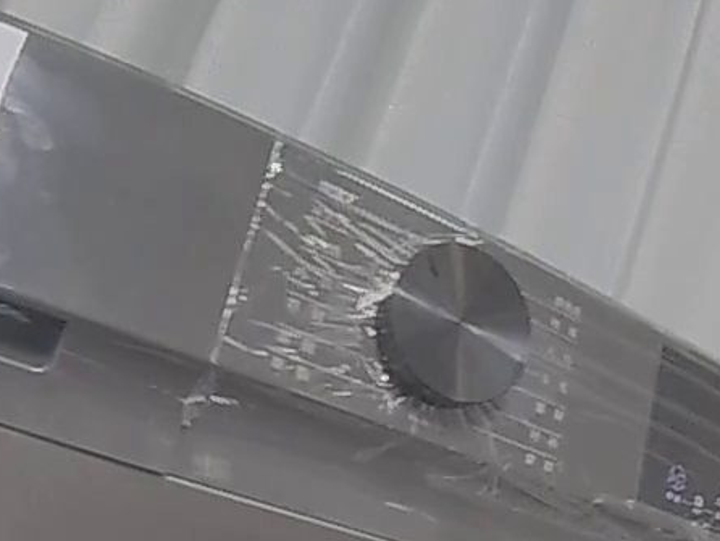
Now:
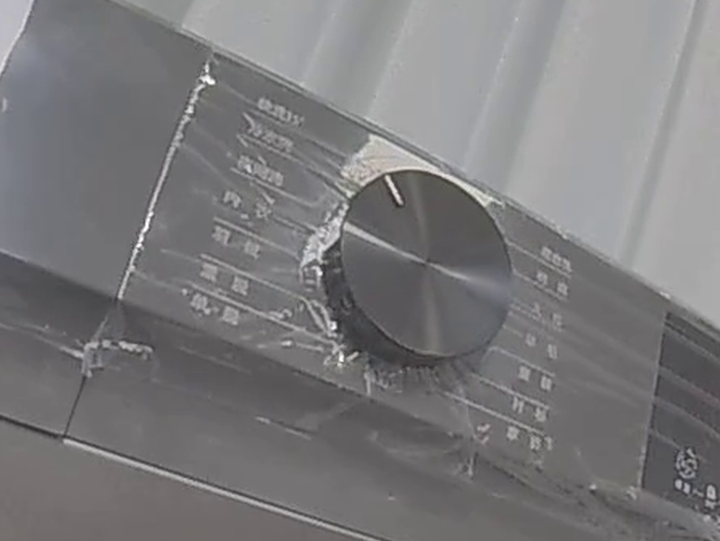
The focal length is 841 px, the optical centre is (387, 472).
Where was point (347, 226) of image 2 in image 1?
[395, 290]
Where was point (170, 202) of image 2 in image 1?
[250, 278]
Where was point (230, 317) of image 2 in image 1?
[301, 374]
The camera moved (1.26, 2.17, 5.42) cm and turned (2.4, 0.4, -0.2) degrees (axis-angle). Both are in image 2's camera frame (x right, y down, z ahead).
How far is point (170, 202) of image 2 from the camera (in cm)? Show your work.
Match in image 1: (250, 278)
Lens distortion: too large to triangulate
Estimated depth ≈ 22.5 cm
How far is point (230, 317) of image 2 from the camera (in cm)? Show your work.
Match in image 1: (301, 374)
Lens distortion: small
Corrected for the turn = (301, 374) rotated by (-2.4, -0.4, 0.2) degrees = (296, 409)
Parallax in y = 409 − 317 = 92 px
Pixels from centre = 409 − 472 = -63 px
Depth = (focal length × move down − pixels from centre × move ahead) ÷ parallax = (841 × 2.17 − (-63) × 5.42) ÷ 92 = (1824.97 − (-341.46)) ÷ 92 = 2166.43 ÷ 92 = 23.5 cm
